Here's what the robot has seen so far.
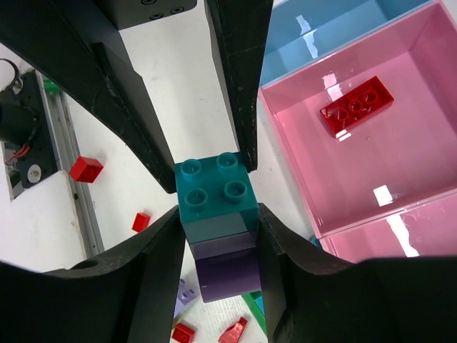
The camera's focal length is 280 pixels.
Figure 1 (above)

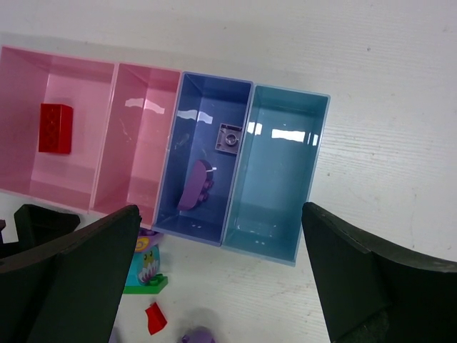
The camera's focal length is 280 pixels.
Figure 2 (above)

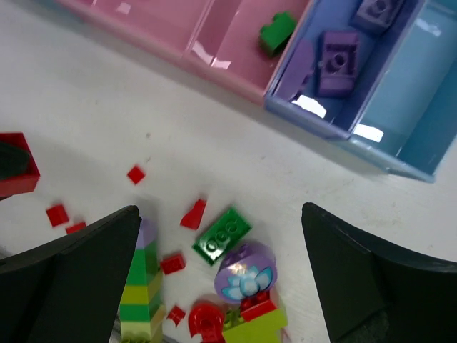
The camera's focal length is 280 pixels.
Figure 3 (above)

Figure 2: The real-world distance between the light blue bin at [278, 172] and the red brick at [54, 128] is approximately 11.5 in.
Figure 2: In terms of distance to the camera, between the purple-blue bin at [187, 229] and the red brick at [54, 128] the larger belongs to the red brick.
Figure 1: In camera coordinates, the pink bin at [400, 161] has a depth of 11.3 in.
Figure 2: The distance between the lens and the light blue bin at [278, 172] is 13.4 in.
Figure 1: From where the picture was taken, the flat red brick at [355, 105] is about 11.5 in away.
